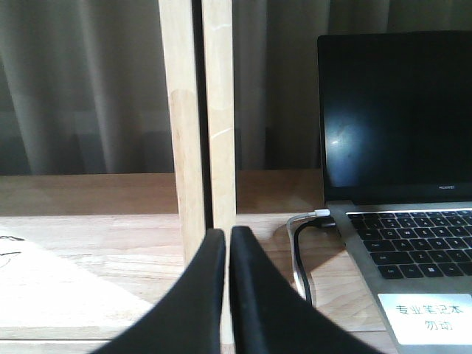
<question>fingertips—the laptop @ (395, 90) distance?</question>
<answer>0.426 m from the fingertips.</answer>
